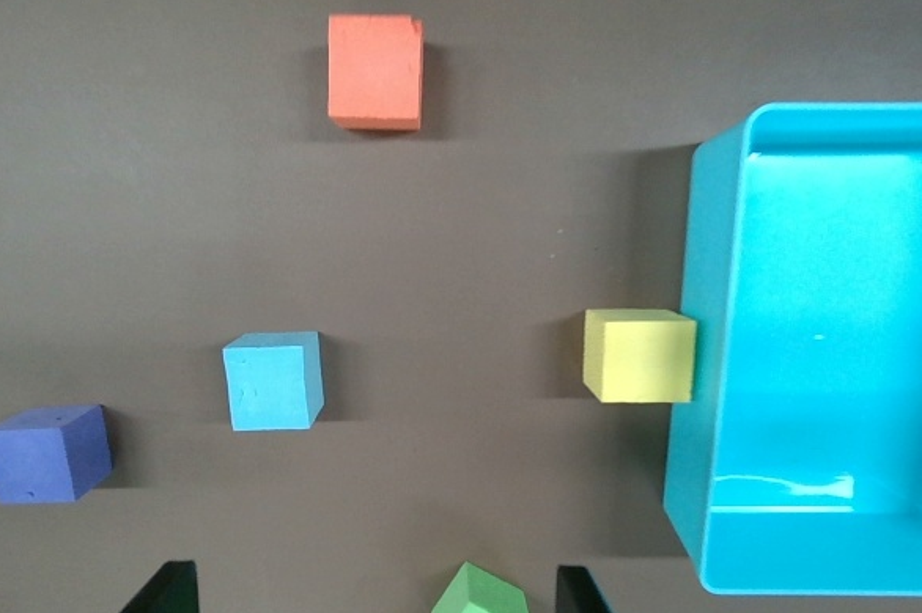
The gripper needs to line up with the blue block at <46, 453>; what side-to-side move does that take (inches)? Round it. Say it as you would aloud. eleven inches to the left
Forward gap along the gripper's pointing direction between gripper tips and the blue block at <46, 453> (inches)? Round it. Say it as you would aloud. eleven inches
